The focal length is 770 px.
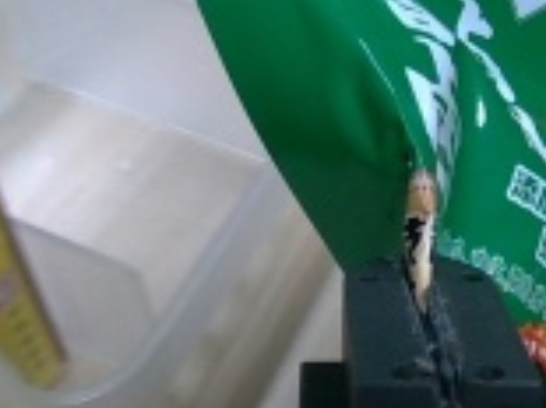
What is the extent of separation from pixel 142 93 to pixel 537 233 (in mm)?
200

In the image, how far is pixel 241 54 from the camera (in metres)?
0.128

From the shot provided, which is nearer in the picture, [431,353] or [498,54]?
[431,353]

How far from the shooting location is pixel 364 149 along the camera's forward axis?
0.411 feet

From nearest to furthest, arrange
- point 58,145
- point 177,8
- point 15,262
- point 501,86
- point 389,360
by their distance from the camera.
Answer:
1. point 389,360
2. point 501,86
3. point 15,262
4. point 177,8
5. point 58,145

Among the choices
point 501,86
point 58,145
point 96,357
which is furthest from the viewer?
point 58,145

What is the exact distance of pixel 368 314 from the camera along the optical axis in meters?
0.093

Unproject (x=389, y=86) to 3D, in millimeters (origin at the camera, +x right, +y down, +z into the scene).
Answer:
(18, -18, 118)

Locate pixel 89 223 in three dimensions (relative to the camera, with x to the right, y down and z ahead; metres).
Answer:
(-0.066, 0.008, 0.287)

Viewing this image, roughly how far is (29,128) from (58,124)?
1.1 centimetres

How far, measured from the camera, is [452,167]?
13.0 cm

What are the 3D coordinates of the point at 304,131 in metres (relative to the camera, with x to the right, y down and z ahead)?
(0.006, -0.012, 0.130)

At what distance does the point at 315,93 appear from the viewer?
12.5cm

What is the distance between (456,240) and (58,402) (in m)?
0.106

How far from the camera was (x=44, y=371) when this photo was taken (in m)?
0.230

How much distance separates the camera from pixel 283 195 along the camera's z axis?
0.909 feet

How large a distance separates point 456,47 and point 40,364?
15.1 cm

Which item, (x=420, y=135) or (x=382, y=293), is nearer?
(x=382, y=293)

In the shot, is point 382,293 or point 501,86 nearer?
point 382,293

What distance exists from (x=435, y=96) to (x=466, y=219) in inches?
0.91

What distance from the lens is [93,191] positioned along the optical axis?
297 mm

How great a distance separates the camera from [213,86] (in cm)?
29.2

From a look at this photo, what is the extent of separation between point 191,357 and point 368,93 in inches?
5.97
